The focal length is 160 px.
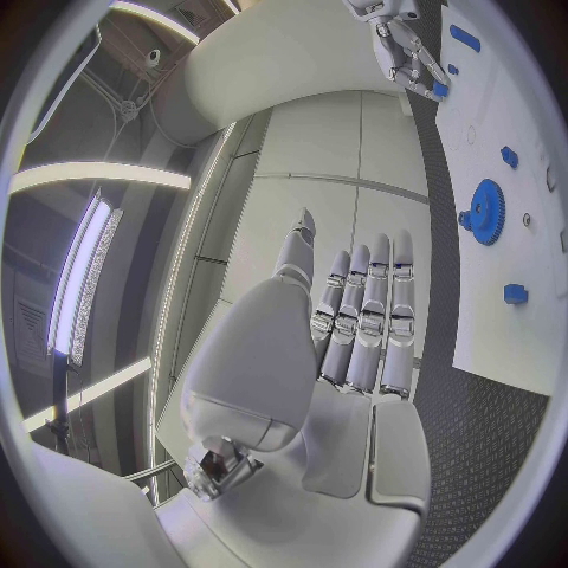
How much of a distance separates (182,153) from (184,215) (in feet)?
2.468

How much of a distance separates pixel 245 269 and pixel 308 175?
2.299 feet

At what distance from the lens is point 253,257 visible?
109.9cm

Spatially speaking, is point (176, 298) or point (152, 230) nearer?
point (152, 230)

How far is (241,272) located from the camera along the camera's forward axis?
3.663ft

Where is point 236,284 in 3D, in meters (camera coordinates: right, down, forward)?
(-0.364, -0.006, 1.121)

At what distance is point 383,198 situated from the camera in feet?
2.803

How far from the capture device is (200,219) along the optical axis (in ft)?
5.818

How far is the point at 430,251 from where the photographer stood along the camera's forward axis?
2.378 feet

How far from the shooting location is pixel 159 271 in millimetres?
1372

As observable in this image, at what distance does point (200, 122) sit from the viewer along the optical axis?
46.65 inches

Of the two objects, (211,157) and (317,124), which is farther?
(211,157)

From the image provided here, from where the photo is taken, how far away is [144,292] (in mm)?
1392

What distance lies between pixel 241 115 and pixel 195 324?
189.5 centimetres

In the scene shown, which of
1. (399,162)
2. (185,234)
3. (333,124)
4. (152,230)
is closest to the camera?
(399,162)

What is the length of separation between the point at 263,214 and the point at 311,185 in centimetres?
38.7

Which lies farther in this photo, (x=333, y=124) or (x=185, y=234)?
(x=185, y=234)

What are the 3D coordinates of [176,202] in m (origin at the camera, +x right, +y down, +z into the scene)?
(-1.224, -0.739, 1.456)

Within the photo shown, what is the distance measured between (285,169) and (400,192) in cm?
83.4

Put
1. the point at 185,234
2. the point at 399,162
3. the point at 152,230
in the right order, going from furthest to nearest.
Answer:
the point at 185,234 → the point at 152,230 → the point at 399,162

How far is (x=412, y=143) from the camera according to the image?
0.806 metres

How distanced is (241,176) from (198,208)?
2.053ft

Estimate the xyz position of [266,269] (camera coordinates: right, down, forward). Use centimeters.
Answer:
(-13.1, -8.7, 105.0)
